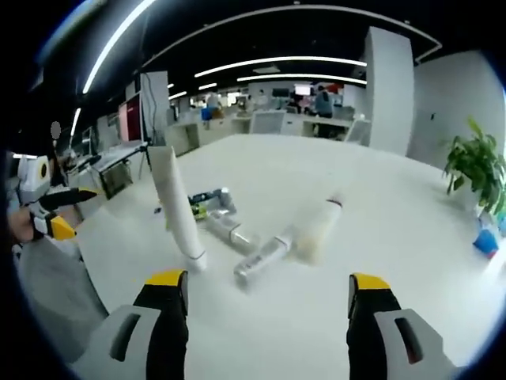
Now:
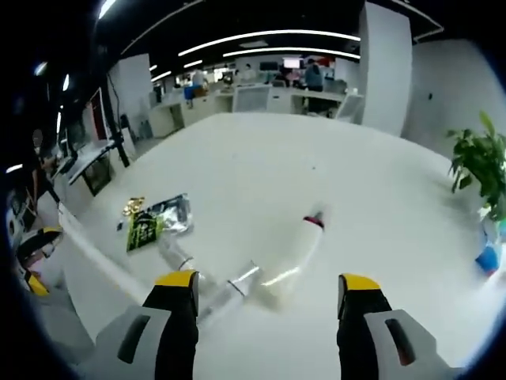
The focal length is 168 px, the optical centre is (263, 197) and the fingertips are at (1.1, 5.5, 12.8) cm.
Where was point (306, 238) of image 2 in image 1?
[326, 217]
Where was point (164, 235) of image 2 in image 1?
[209, 215]
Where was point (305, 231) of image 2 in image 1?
[325, 212]
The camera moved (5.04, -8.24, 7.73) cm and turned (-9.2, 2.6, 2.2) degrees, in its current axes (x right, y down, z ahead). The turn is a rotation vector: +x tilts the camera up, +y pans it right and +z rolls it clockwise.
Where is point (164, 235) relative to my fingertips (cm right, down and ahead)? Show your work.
Match in image 1: (209, 215)
Lens distortion: too large to triangulate
Depth ≈ 26.3 cm
Right of the camera ≈ -18.0 cm
Down from the camera ≈ 6.9 cm
Offset = (right, down, depth) - fingertips = (-18.0, 6.9, 26.3) - (1.1, 5.5, 12.8) = (-19.1, 1.4, 13.5) cm
If I closed now, would that point be between the fingertips? no
